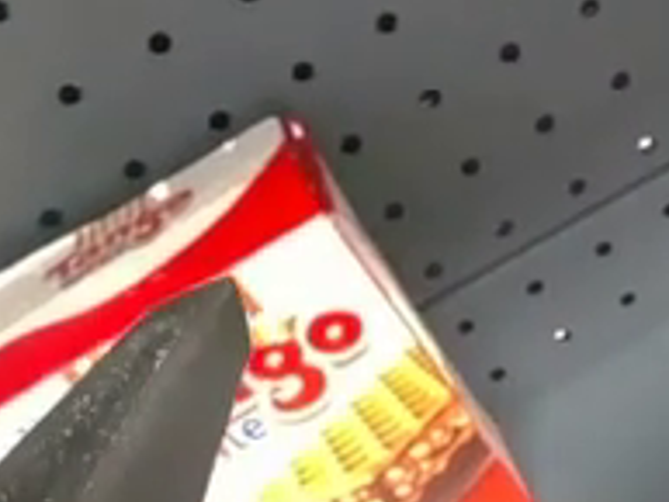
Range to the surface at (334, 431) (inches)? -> Somewhere near 11.9 in.
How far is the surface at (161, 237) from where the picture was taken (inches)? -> 11.2 in from the camera.
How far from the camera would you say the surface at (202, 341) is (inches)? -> Roughly 4.8 in from the viewpoint.
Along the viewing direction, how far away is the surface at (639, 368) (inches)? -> 14.3 in, roughly.
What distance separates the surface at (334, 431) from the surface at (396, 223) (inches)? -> Around 2.6 in, point to point.
